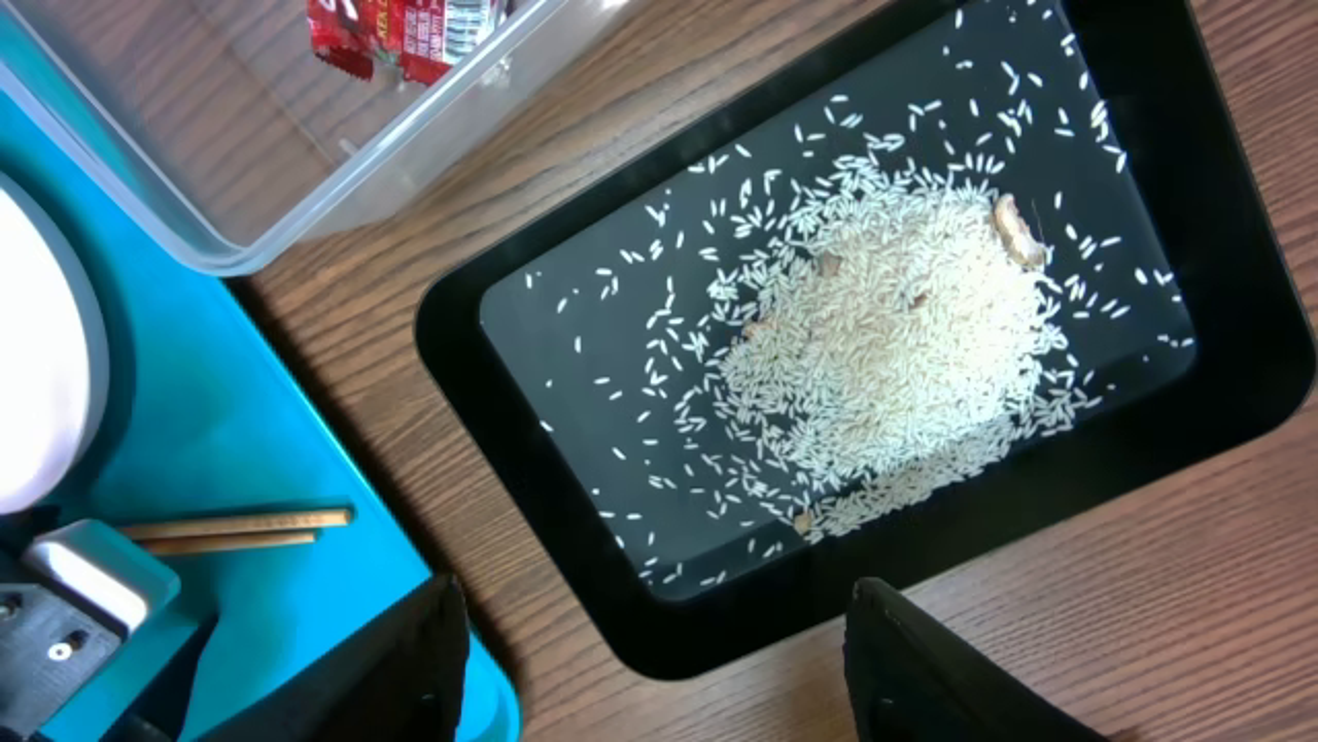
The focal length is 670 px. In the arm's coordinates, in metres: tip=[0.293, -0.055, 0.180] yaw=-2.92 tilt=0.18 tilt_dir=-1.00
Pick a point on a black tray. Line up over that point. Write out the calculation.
Black tray: at (1220, 398)
Where the gripper would land: (683, 334)
Gap right in the picture ≈ 0.207 m
Gap up in the picture ≈ -0.019 m
Picture right, in the arm's axes = (cos(yaw), sin(yaw)) = (cos(-2.92), sin(-2.92)) = (-0.976, -0.220)
Picture up, in the arm's axes = (-sin(yaw), cos(yaw)) = (0.220, -0.976)
Move = gap right × picture right + gap up × picture up = 0.207 × (-0.976, -0.220) + (-0.019) × (0.220, -0.976) = (-0.206, -0.027) m
Goal = tip + move = (0.293, -0.055) + (-0.206, -0.027) = (0.087, -0.082) m
Distance to move = √((-0.206)² + (-0.027)²) = 0.208 m
Already lined up (within 0.02 m)? 0.208 ≥ 0.02, so no
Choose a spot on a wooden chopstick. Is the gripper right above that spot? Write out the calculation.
Wooden chopstick: at (194, 545)
Where the gripper would land: (683, 334)
Gap right in the picture ≈ -0.235 m
Gap up in the picture ≈ -0.108 m
Picture right, in the arm's axes = (cos(yaw), sin(yaw)) = (cos(-2.92), sin(-2.92)) = (-0.976, -0.220)
Picture up, in the arm's axes = (-sin(yaw), cos(yaw)) = (0.220, -0.976)
Move = gap right × picture right + gap up × picture up = -0.235 × (-0.976, -0.220) + (-0.108) × (0.220, -0.976) = (0.206, 0.157) m
Goal = tip + move = (0.293, -0.055) + (0.206, 0.157) = (0.499, 0.102) m
Distance to move = √(0.206² + 0.157²) = 0.259 m
Lined up (within 0.02 m)? 0.259 ≥ 0.02, so no
